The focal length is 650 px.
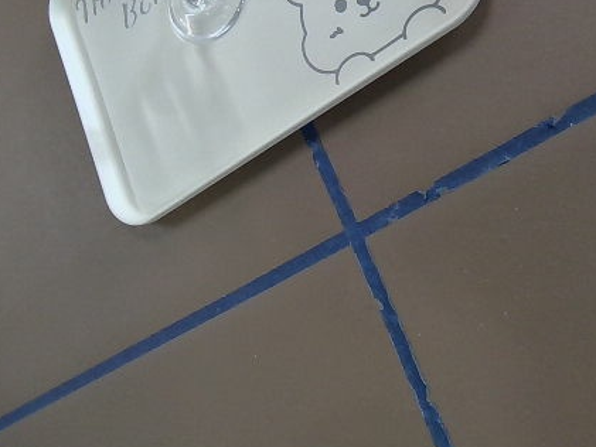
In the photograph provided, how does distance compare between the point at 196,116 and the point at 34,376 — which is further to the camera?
the point at 34,376

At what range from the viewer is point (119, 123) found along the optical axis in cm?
49.8

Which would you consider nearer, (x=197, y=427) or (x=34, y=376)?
(x=197, y=427)

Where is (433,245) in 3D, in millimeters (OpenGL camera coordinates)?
(77, -12, -368)

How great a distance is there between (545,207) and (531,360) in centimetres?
8.0

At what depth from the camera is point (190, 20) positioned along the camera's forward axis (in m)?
0.462

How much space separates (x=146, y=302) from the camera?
1.581ft

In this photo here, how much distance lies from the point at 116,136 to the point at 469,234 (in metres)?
0.280

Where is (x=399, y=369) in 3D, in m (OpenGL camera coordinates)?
(0.059, -0.084, -0.378)

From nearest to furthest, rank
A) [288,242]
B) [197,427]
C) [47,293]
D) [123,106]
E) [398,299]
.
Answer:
1. [398,299]
2. [288,242]
3. [197,427]
4. [123,106]
5. [47,293]

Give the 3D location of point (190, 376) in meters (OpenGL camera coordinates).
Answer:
(-0.073, -0.105, -0.459)

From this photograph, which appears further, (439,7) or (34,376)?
(34,376)

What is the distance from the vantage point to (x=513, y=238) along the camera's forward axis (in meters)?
0.345

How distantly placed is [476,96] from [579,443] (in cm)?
18.8

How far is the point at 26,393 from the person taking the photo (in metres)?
0.547

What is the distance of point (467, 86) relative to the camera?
0.360 m

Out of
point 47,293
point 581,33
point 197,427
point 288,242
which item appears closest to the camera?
point 581,33

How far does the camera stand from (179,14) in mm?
467

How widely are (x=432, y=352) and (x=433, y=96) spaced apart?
14.6 cm

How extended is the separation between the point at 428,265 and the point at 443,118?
0.277ft

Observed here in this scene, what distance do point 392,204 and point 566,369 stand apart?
0.129 meters

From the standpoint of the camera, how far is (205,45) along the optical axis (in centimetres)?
45.7

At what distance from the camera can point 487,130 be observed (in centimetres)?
35.3
